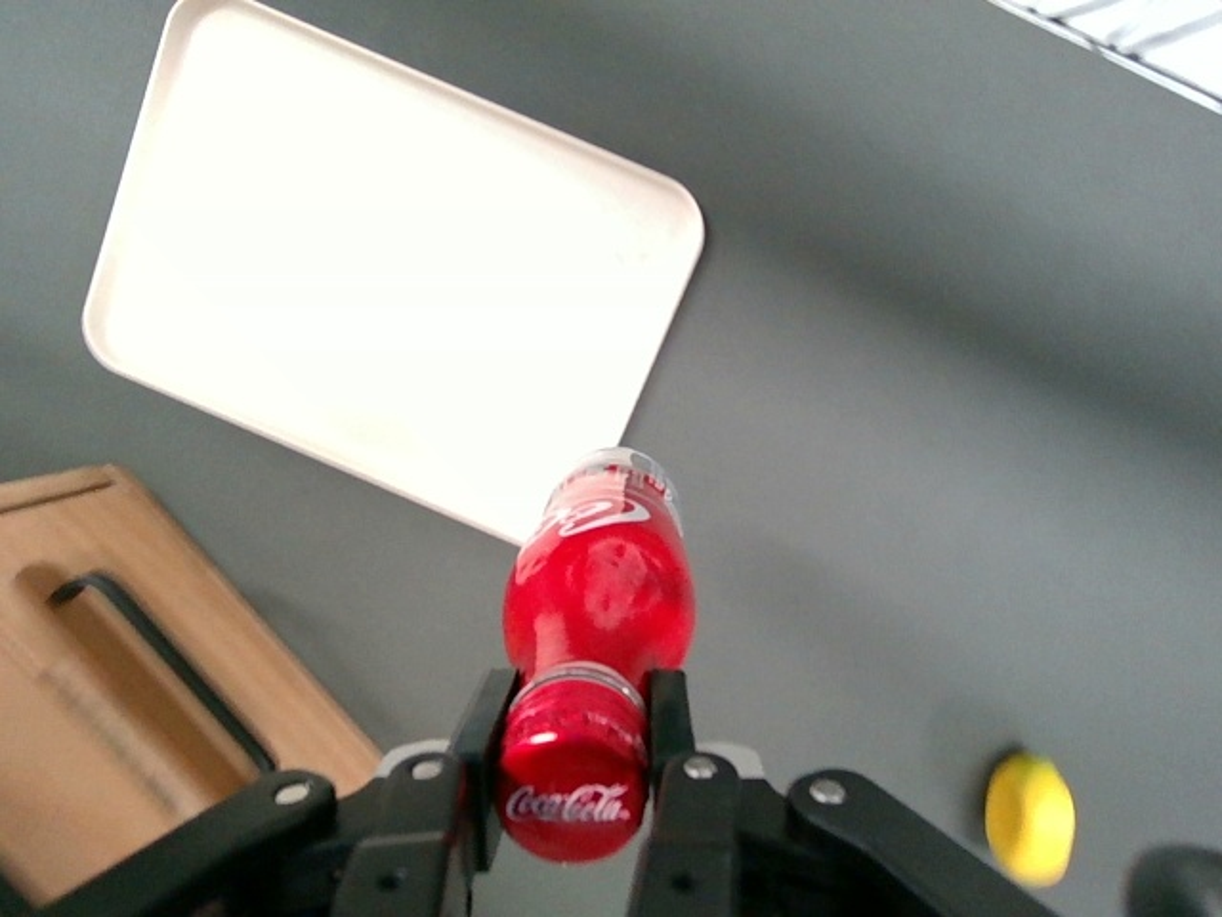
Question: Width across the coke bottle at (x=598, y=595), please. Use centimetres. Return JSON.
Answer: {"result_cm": 3.8}

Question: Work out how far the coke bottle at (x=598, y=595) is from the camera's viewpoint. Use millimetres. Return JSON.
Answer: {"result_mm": 151}

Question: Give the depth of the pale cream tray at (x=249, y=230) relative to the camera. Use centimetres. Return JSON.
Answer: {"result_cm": 48.7}

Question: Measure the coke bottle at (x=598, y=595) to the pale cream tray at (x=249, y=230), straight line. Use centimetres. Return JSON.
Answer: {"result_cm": 45.2}

